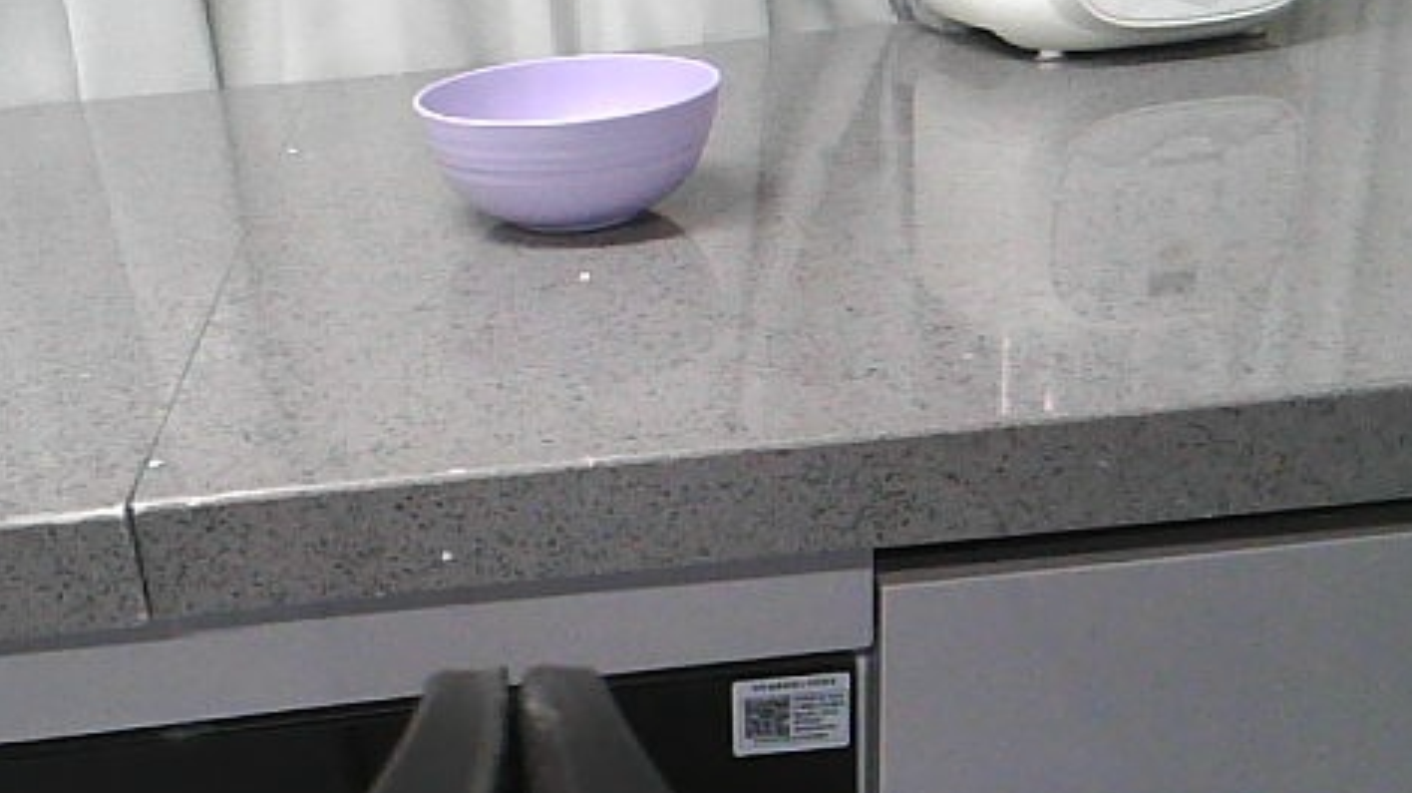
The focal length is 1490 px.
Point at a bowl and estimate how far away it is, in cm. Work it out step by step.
Pixel: (560, 142)
Endpoints: (436, 154), (707, 133)
Span in pixels = √((707 − 436)² + (154 − 133)²) = 272 px
Real span ≈ 11.3 cm
Depth = focal length × real span ÷ span in pixels = 1490 × 11.3 ÷ 272 = 61.9 cm
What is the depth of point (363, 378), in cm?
51.5
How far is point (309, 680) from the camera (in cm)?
48.2
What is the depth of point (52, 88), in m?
1.026
